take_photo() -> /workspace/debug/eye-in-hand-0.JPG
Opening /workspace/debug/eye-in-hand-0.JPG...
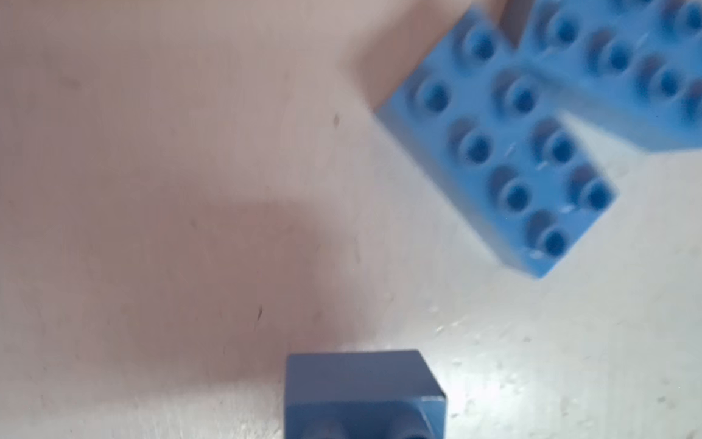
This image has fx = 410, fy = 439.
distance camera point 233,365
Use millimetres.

around 123mm

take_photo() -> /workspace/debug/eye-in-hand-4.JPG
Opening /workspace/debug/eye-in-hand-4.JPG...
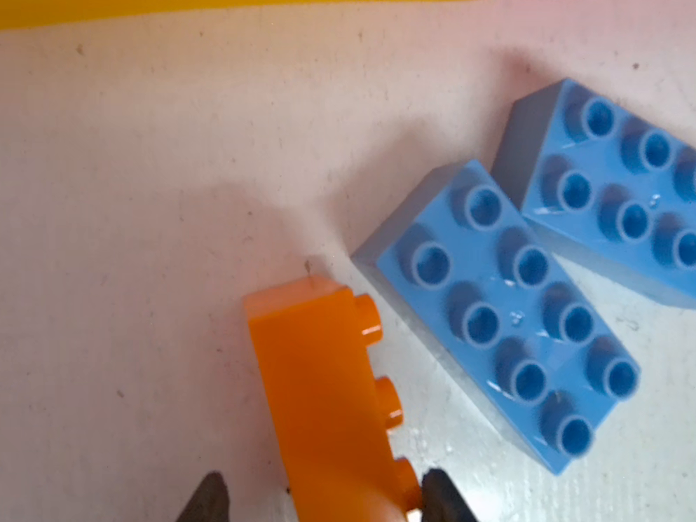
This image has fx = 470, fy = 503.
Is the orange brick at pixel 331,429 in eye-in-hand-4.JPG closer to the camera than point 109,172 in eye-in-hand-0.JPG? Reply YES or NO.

YES

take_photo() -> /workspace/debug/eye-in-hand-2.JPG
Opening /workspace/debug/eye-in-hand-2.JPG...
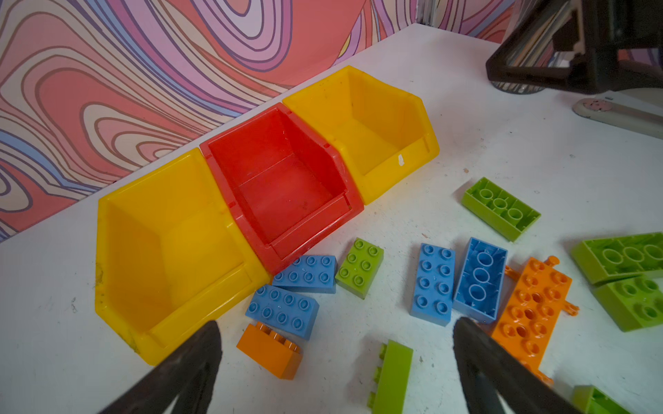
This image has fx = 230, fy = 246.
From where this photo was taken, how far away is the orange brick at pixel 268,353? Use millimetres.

around 190mm

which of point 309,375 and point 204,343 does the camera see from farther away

point 309,375

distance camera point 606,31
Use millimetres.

around 126mm

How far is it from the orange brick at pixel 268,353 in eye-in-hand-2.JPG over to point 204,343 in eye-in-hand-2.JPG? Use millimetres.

around 122mm

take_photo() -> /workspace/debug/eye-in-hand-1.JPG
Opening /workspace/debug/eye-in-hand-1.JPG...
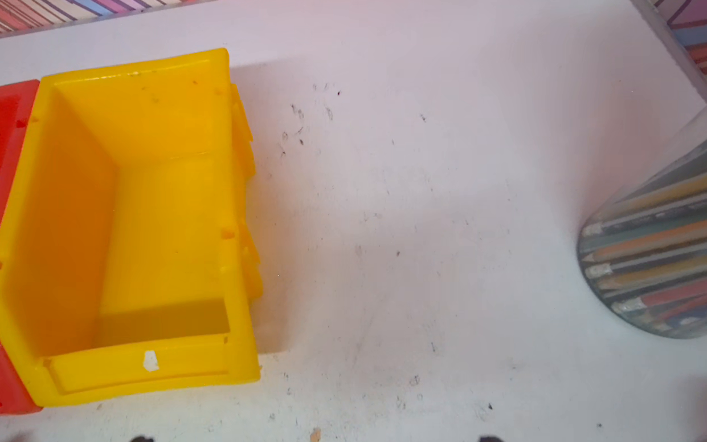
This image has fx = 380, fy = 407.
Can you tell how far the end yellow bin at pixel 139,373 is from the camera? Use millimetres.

around 191mm

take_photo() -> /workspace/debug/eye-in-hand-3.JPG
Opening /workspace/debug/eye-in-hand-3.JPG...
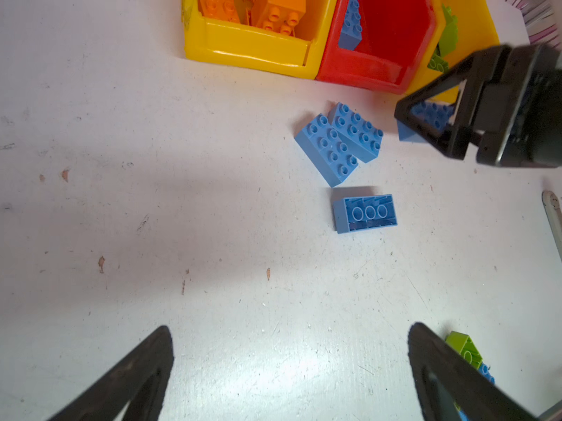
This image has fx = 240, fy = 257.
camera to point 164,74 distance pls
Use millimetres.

around 204mm

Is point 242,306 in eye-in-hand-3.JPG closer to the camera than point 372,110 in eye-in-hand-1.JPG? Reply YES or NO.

YES

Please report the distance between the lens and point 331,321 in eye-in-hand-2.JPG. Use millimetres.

around 226mm

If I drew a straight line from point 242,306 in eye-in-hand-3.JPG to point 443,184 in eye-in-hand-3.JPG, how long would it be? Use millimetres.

around 300mm

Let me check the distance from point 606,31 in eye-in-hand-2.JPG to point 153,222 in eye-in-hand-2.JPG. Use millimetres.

around 444mm

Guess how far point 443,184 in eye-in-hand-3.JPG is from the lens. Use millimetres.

around 317mm

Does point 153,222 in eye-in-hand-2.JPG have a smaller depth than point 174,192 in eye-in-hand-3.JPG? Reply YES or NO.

NO

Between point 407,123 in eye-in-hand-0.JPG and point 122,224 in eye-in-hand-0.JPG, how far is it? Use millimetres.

around 84mm

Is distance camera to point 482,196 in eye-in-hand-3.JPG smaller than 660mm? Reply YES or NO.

YES

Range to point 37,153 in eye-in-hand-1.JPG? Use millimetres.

around 206mm

